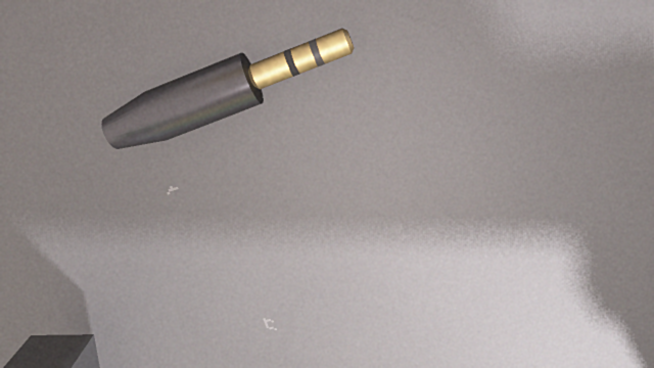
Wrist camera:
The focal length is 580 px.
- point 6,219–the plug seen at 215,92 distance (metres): 0.042
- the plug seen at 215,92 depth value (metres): 0.074
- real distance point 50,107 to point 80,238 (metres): 0.021
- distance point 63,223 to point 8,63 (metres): 0.025
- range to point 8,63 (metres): 0.082
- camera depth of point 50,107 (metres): 0.083
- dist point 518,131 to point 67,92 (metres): 0.064
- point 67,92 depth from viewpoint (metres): 0.083
